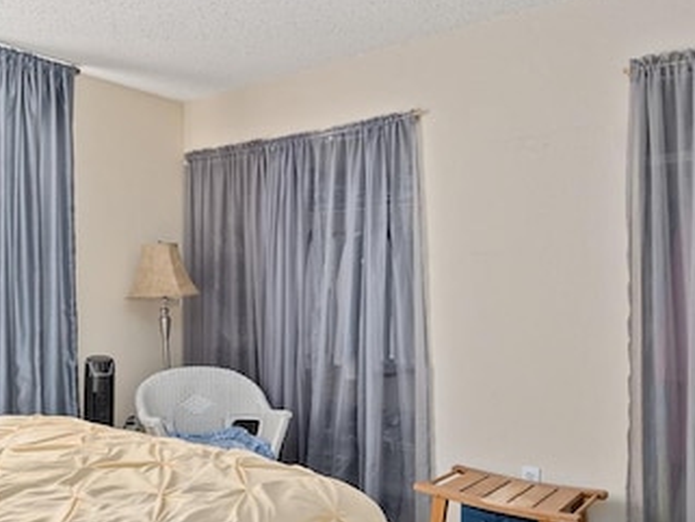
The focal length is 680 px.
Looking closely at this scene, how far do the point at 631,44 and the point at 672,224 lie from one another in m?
0.77

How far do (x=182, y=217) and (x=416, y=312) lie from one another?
176 centimetres

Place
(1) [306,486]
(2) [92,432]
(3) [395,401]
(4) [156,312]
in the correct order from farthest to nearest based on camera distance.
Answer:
(4) [156,312] → (3) [395,401] → (2) [92,432] → (1) [306,486]

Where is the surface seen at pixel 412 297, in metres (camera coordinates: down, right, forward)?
(0.19, 0.31, 3.50)

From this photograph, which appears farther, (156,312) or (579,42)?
(156,312)

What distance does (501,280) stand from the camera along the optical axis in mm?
3314

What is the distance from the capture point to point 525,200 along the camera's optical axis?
3272mm

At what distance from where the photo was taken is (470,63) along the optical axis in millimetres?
3446

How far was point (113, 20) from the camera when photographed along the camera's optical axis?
10.1 ft

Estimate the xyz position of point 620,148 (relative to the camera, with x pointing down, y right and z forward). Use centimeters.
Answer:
(-45, 109, 308)

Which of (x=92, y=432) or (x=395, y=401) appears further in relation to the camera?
(x=395, y=401)

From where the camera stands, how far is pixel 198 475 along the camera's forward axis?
5.90ft

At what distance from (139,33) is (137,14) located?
0.23 m

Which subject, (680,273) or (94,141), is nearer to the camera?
(680,273)

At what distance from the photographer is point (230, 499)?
1612mm

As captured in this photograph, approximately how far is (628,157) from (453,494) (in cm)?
154

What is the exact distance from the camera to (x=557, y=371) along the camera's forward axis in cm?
316

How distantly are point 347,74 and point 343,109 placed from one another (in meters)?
0.18

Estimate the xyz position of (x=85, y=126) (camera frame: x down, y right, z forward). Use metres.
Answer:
(-0.78, -1.51, 3.77)

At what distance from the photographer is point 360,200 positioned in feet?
12.1

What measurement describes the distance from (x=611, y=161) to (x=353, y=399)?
5.44 ft

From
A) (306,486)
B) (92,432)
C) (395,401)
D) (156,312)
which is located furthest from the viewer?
(156,312)

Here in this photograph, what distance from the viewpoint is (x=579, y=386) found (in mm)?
3105
